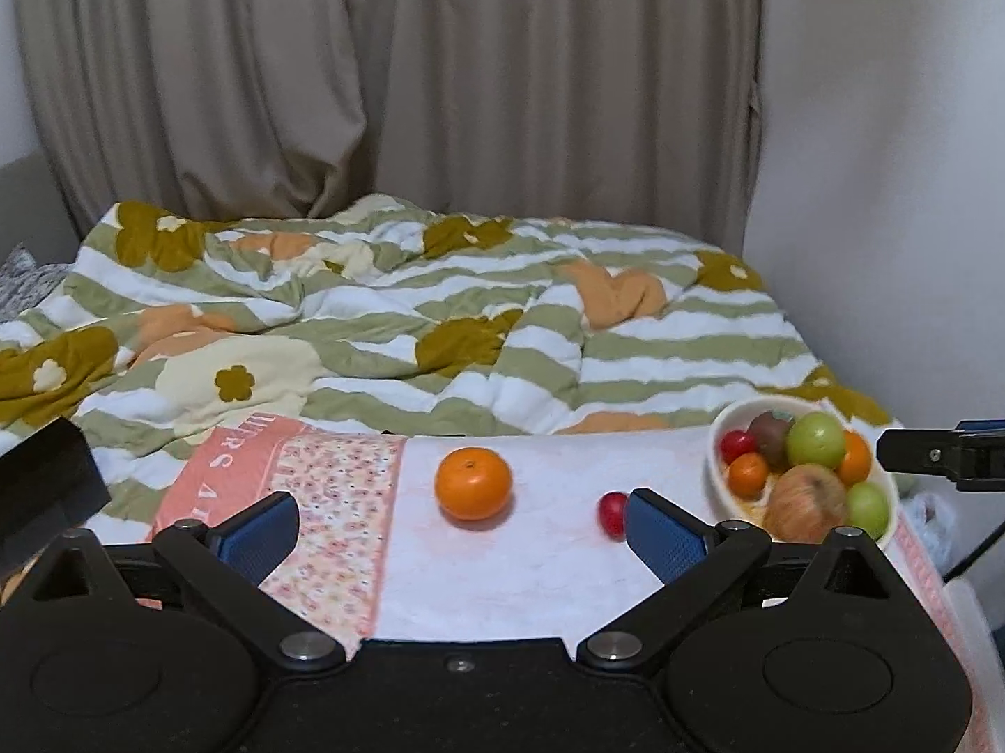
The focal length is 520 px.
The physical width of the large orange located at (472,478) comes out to 5.7 cm.
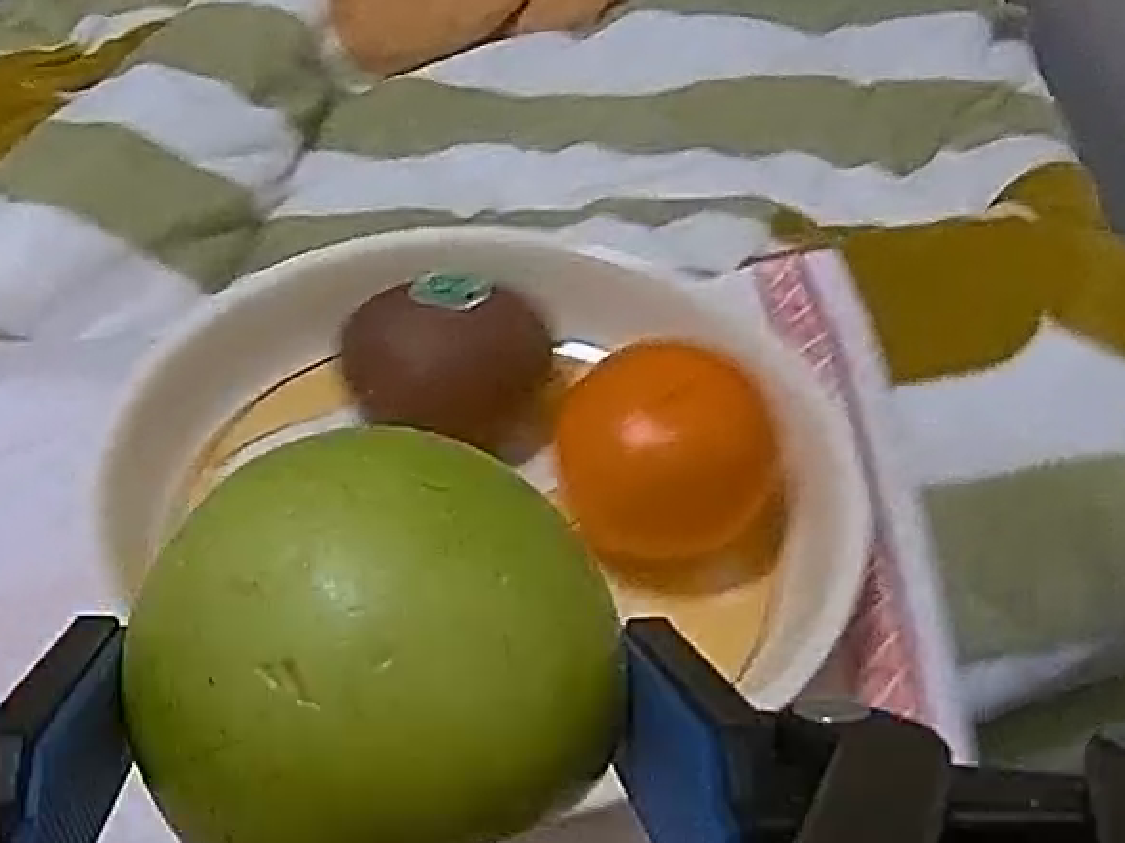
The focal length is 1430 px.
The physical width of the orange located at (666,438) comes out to 5.5 cm.
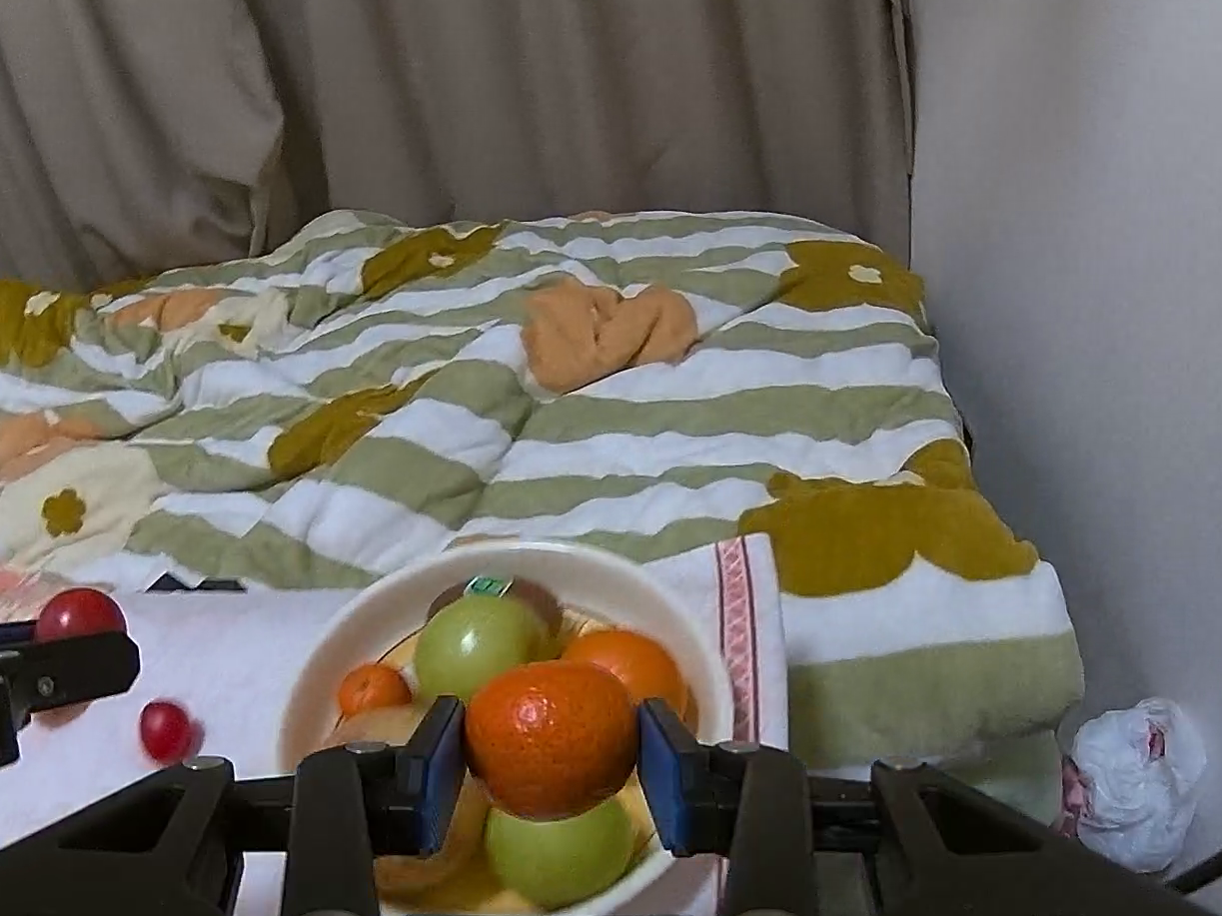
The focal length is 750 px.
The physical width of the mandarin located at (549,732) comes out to 3.0 cm.
